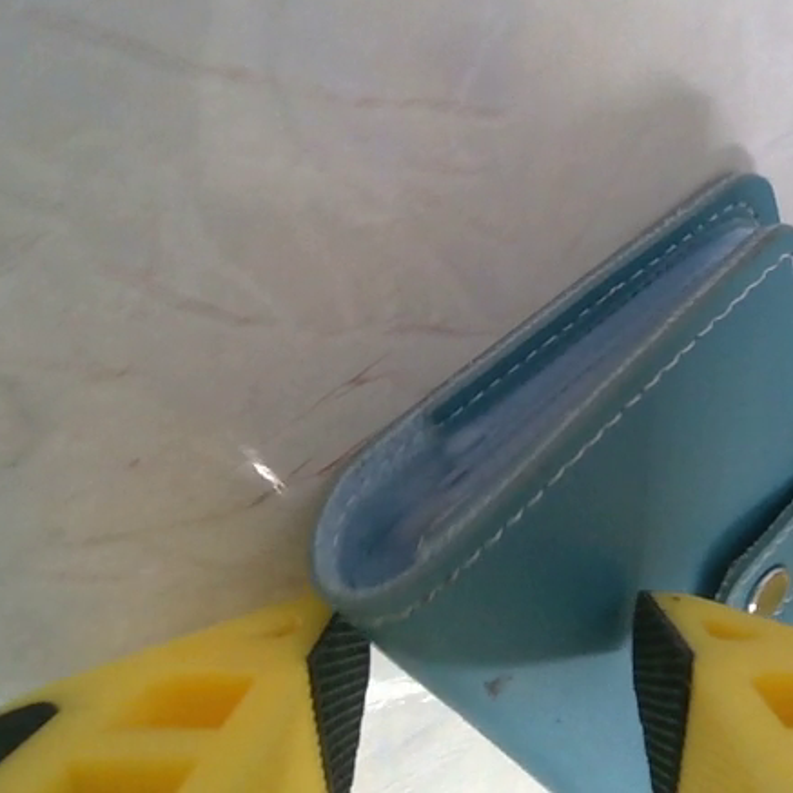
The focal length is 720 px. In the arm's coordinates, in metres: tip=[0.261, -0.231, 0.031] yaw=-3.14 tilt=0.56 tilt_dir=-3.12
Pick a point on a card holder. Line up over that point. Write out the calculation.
Card holder: at (657, 438)
Where the gripper would land: (501, 629)
Gap right in the picture ≈ 0.017 m
Gap up in the picture ≈ 0.027 m
Picture right, in the arm's axes = (cos(yaw), sin(yaw)) = (cos(-3.14), sin(-3.14)) = (-1.000, -0.002)
Picture up, in the arm's axes = (-sin(yaw), cos(yaw)) = (0.002, -1.000)
Move = gap right × picture right + gap up × picture up = 0.017 × (-1.000, -0.002) + 0.027 × (0.002, -1.000) = (-0.017, -0.027) m
Target = tip + move = (0.261, -0.231) + (-0.017, -0.027) = (0.244, -0.258) m
Length of the move = √((-0.017)² + (-0.027)²) = 0.032 m
Lined up to begin with (within 0.02 m)? 0.032 ≥ 0.02, so no
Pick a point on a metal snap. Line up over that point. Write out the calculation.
Metal snap: at (770, 592)
Where the gripper would land: (501, 629)
Gap right in the picture ≈ 0.042 m
Gap up in the picture ≈ -0.007 m, ignoring height (the point only appears above the landing spot because of the viewpoint)
Picture right, in the arm's axes = (cos(yaw), sin(yaw)) = (cos(-3.14), sin(-3.14)) = (-1.000, -0.002)
Picture up, in the arm's axes = (-sin(yaw), cos(yaw)) = (0.002, -1.000)
Move = gap right × picture right + gap up × picture up = 0.042 × (-1.000, -0.002) + (-0.007) × (0.002, -1.000) = (-0.042, 0.007) m
Target = tip + move = (0.261, -0.231) + (-0.042, 0.007) = (0.219, -0.224) m
Length of the move = √((-0.042)² + 0.007²) = 0.043 m
Lined up to begin with (within 0.02 m)? 0.043 ≥ 0.02, so no
